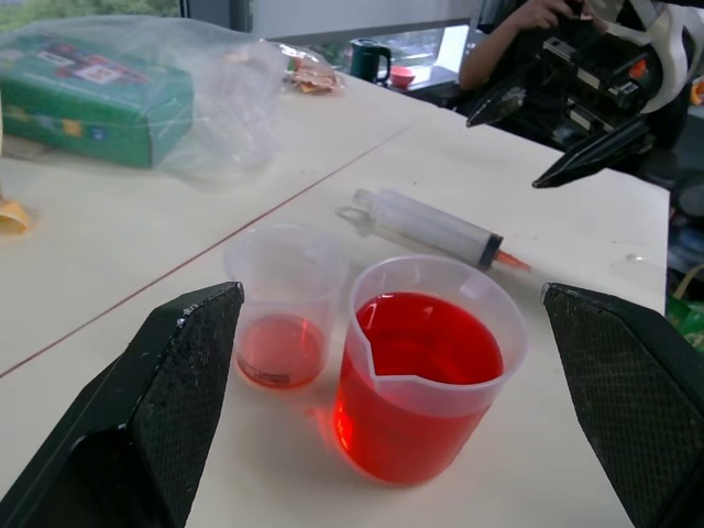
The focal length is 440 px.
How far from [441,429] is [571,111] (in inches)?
9.07

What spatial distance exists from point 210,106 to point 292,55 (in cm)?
28.7

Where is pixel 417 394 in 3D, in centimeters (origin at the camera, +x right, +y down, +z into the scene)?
(2.9, 5.5, 18.6)

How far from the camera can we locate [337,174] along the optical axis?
50.4 cm

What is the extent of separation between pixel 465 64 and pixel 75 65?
3.138ft

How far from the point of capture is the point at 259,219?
1.368ft

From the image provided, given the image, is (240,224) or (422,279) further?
(240,224)

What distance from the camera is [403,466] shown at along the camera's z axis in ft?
0.753

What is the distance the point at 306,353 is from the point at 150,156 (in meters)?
0.292

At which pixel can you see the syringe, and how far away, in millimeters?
(431, 224), 419 millimeters

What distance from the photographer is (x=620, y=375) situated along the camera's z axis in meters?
0.072

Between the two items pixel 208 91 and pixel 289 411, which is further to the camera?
pixel 208 91

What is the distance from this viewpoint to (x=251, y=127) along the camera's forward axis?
0.512 metres

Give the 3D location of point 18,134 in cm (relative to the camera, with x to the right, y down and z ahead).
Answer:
(-32.4, -12.9, 42.5)

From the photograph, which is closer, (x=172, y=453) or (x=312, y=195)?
(x=172, y=453)

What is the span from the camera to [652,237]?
0.521 metres

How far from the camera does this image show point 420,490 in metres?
0.245

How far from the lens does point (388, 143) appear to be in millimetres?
597
